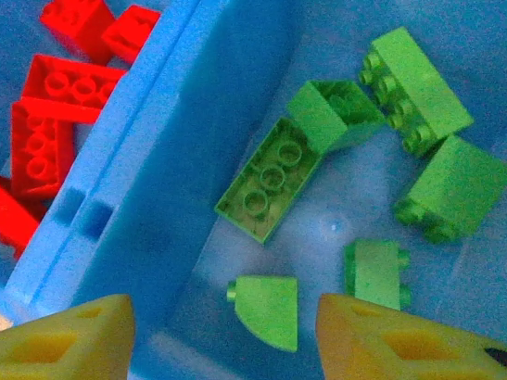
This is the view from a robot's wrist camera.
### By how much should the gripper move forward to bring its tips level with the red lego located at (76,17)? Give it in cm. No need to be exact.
Measured along the approach axis, the fingertips are short of the red lego located at (76,17) by 17 cm.

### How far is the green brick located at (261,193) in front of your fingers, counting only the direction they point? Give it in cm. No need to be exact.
Projected onto the approach axis, the distance from the fingertips to the green brick located at (261,193) comes to 10 cm.

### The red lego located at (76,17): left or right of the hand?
The red lego located at (76,17) lies to the gripper's left.

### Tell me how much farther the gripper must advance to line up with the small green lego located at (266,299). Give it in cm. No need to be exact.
Looking down the gripper's axis, the fingertips are behind the small green lego located at (266,299) by 6 cm.

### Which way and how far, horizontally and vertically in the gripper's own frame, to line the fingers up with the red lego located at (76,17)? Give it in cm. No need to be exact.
The sideways and vertical offset from the gripper's axis to the red lego located at (76,17) is 9 cm left and 6 cm up.

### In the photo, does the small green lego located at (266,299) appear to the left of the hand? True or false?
false

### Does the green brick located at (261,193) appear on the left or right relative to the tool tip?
The green brick located at (261,193) lies to the gripper's right.

